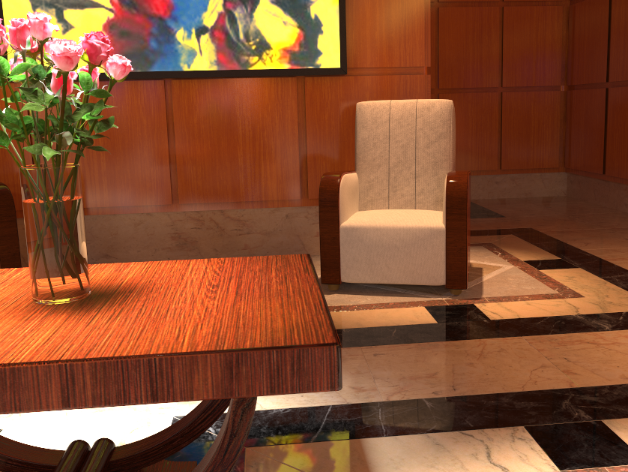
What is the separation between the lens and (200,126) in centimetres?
404

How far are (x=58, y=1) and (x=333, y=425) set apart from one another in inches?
119

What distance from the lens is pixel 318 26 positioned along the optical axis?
392 cm

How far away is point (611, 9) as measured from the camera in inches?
217

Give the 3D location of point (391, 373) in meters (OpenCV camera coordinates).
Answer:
(0.27, 0.48, 2.35)

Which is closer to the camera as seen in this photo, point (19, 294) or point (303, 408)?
point (19, 294)

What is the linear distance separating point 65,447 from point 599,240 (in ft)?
12.1

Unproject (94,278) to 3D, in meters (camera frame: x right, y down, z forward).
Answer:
(-0.53, 0.10, 1.63)

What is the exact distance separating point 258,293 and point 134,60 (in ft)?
9.33

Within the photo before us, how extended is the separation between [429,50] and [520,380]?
2.47 meters

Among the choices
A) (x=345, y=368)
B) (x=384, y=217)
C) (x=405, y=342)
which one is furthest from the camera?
(x=384, y=217)

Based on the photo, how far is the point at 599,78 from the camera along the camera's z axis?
18.8ft

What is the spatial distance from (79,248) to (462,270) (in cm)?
217

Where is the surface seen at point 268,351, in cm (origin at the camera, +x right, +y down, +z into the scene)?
(-8, 19, 111)

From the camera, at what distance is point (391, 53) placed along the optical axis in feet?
13.3

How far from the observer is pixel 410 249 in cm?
324

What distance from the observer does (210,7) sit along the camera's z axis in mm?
3861

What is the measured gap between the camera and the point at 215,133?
4.06 metres

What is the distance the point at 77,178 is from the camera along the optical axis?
1410mm

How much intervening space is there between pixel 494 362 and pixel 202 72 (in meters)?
2.45

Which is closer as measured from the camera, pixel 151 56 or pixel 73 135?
pixel 73 135

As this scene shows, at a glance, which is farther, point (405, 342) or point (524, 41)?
point (524, 41)

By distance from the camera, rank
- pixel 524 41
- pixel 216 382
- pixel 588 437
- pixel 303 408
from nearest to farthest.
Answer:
pixel 216 382 → pixel 588 437 → pixel 303 408 → pixel 524 41
